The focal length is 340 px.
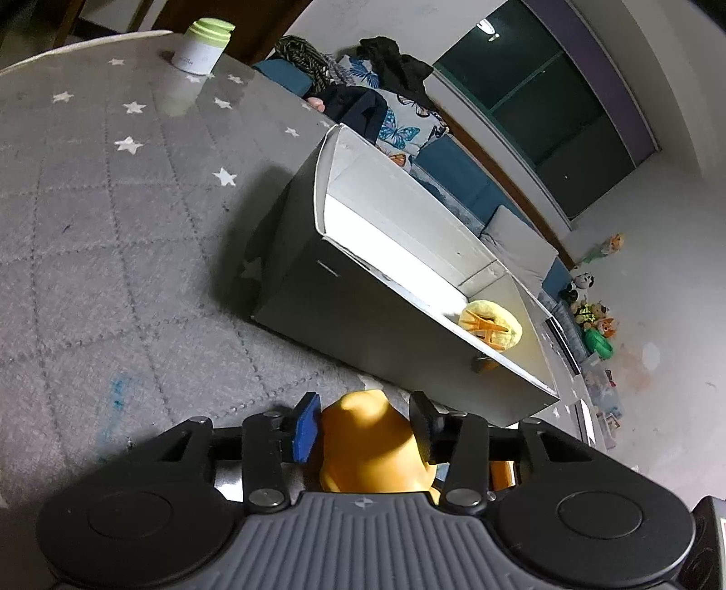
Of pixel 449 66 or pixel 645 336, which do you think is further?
pixel 449 66

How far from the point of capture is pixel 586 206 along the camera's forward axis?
8.740 feet

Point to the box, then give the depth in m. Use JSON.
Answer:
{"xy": [363, 309], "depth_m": 0.175}

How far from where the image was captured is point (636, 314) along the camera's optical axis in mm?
1905

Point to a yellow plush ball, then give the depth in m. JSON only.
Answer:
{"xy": [492, 320], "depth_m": 0.313}

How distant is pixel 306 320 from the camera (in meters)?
0.183

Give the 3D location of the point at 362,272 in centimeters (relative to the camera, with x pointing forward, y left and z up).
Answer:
(15.6, 0.2, 2.2)

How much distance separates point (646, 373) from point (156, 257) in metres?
2.567

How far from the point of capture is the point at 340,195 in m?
0.323

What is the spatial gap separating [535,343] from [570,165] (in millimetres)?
3028

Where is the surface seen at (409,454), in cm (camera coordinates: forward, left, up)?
(14.0, -1.9, -6.0)

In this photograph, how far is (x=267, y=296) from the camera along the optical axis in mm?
176

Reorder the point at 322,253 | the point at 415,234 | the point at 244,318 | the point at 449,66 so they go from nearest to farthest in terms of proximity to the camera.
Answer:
the point at 322,253 < the point at 244,318 < the point at 415,234 < the point at 449,66

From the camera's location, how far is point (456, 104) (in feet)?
6.623

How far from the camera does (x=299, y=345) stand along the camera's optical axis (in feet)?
0.667

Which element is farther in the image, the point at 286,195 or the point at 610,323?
the point at 610,323

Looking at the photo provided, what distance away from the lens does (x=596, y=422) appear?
65.8 cm

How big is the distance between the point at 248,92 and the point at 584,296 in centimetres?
271.5

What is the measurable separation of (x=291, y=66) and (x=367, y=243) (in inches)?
50.13

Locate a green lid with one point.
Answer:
(213,29)
